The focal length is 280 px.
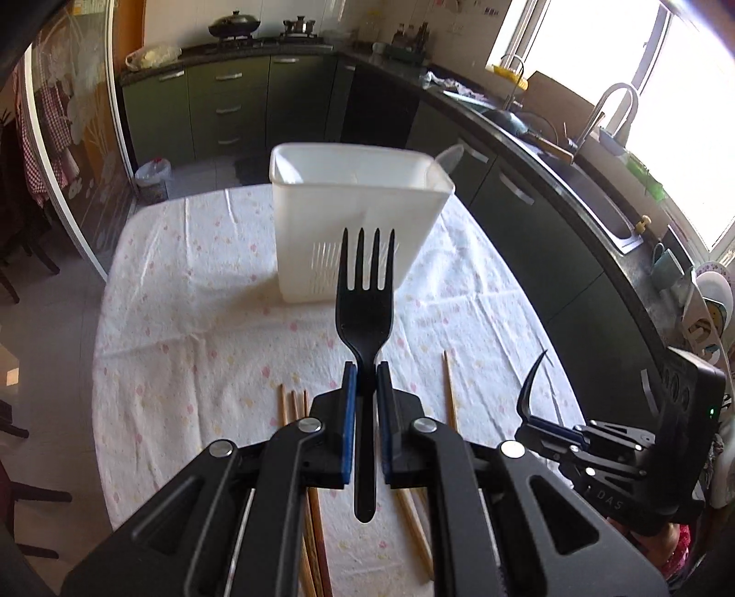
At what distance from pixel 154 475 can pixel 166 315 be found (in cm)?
17.5

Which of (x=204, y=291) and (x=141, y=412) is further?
(x=204, y=291)

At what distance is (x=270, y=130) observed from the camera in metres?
1.502

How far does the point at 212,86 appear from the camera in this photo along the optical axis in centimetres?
105.5

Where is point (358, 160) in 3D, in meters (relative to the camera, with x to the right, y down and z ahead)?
(-0.006, -0.124, 0.226)

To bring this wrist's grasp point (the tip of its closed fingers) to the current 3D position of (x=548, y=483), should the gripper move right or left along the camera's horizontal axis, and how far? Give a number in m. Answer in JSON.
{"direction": "right", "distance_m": 0.048}

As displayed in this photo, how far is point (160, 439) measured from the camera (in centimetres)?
19.2

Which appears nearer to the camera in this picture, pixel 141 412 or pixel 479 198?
pixel 141 412

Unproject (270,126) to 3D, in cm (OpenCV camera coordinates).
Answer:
(-60.3, -111.8, 147.7)

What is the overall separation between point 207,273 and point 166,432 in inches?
7.44

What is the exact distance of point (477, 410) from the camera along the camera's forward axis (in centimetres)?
27.9

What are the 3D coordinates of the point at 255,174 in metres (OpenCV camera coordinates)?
(-0.692, -0.809, 1.566)

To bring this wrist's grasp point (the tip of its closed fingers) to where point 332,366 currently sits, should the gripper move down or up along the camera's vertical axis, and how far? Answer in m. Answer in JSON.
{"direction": "down", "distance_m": 0.029}

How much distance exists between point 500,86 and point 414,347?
1.438 metres

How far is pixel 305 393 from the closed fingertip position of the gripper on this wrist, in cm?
14.2

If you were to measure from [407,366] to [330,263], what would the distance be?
13.4 cm

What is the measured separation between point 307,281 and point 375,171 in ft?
0.406

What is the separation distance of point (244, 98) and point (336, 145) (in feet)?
5.290

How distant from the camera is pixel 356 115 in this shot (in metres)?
1.232

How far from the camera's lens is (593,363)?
1.651 ft

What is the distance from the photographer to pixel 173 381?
226 mm

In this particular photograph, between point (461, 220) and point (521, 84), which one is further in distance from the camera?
point (521, 84)

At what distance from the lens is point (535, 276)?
24.77 inches

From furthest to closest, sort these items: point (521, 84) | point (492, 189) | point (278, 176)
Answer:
point (521, 84) → point (492, 189) → point (278, 176)

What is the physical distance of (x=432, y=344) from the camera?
315 millimetres

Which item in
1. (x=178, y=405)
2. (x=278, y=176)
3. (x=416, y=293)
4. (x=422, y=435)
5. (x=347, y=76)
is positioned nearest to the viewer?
(x=422, y=435)

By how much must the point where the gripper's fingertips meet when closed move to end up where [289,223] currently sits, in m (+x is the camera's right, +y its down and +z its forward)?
(-0.057, -0.094, 0.073)
